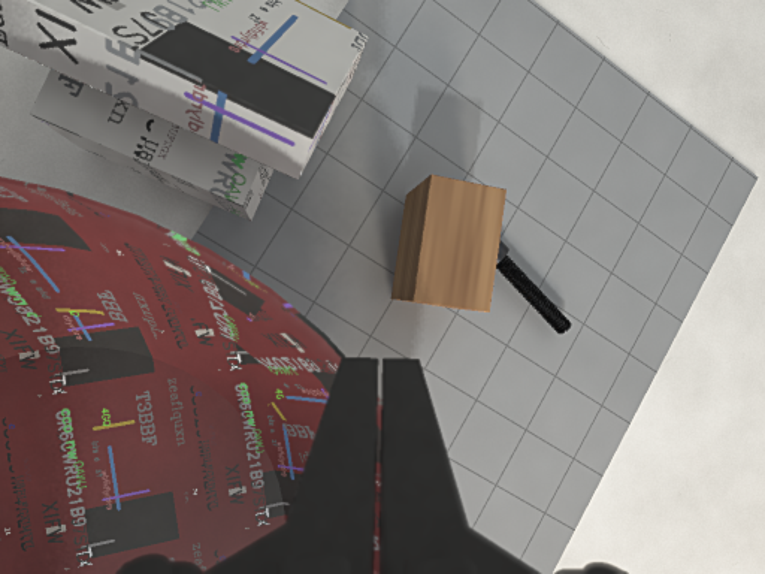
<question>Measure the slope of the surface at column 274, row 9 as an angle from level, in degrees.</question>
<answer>41 degrees.</answer>
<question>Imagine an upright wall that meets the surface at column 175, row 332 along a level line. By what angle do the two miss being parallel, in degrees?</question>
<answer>41 degrees.</answer>
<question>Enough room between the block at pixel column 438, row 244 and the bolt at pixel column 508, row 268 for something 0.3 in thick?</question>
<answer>No.</answer>
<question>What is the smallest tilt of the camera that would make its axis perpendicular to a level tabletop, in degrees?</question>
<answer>11 degrees.</answer>
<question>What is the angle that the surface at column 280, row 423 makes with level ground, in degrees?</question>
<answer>47 degrees.</answer>
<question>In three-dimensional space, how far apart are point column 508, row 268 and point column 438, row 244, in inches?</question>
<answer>2.0 in.</answer>
